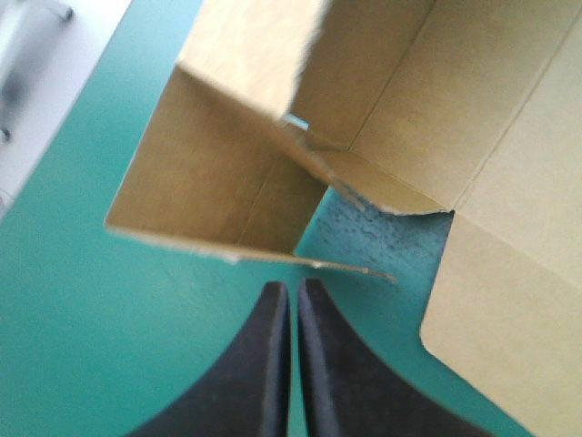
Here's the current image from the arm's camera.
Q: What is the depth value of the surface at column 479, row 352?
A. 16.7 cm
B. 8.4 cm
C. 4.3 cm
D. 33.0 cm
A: D
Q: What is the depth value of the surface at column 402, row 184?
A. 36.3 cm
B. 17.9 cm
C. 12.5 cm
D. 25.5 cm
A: A
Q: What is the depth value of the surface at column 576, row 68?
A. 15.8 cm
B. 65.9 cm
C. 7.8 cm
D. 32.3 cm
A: D
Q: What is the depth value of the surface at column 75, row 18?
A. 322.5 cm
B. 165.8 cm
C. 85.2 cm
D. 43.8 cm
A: B
